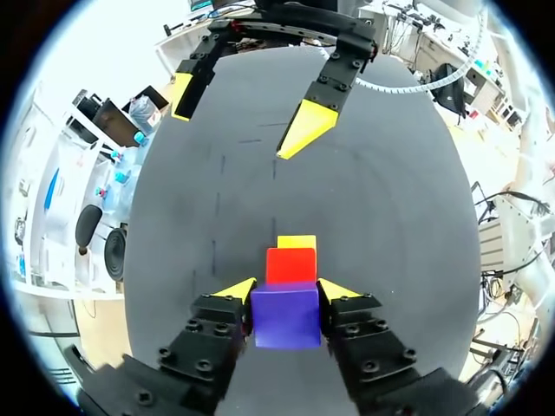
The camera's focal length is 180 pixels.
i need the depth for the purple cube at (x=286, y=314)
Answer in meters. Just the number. 0.083
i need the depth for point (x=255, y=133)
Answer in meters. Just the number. 0.286
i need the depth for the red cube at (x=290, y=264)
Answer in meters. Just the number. 0.103
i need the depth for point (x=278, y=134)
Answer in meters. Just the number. 0.279
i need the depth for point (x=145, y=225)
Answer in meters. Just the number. 0.256
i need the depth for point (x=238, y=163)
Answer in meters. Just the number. 0.270
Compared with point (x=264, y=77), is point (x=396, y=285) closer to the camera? Yes.
